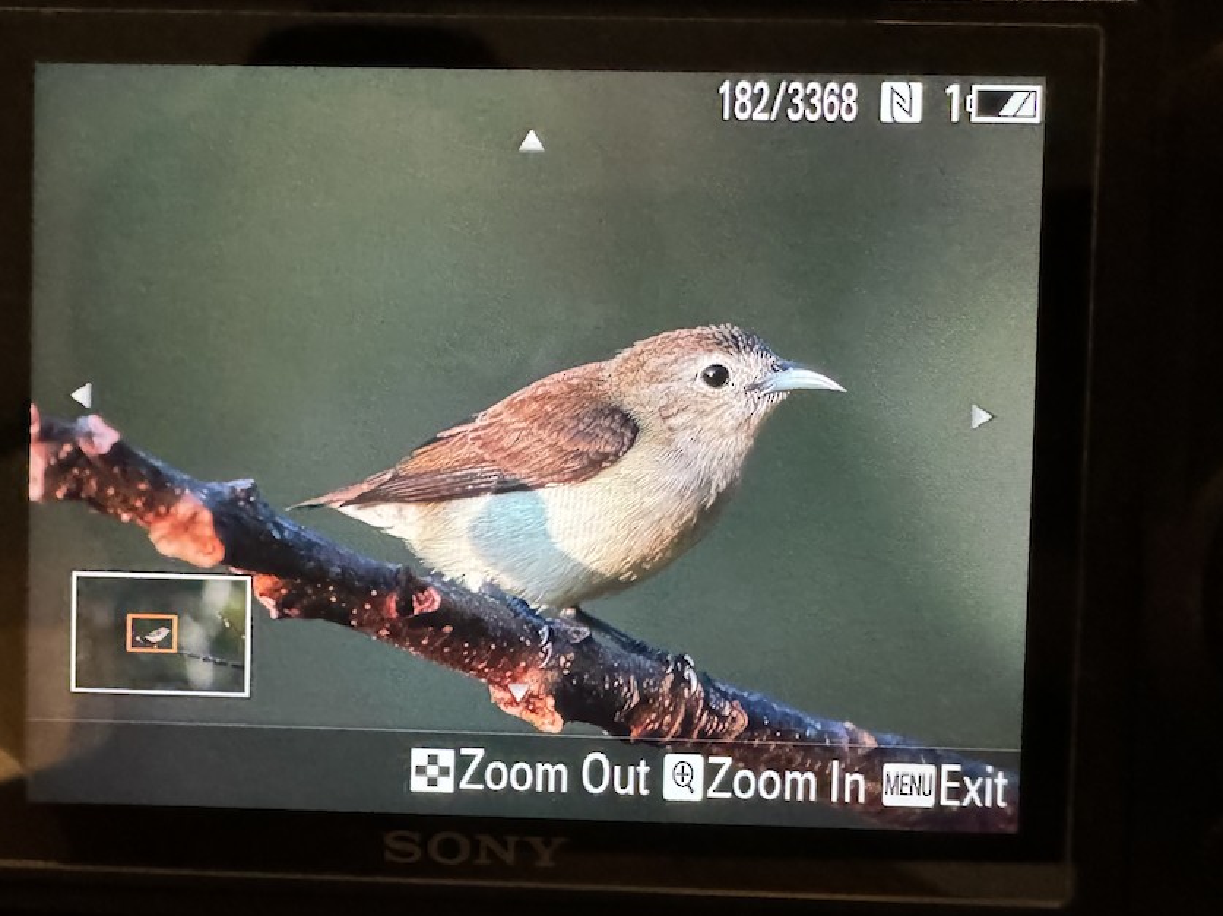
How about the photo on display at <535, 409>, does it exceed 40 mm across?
yes

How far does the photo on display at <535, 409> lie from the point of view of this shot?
Depth: 0.123 m.

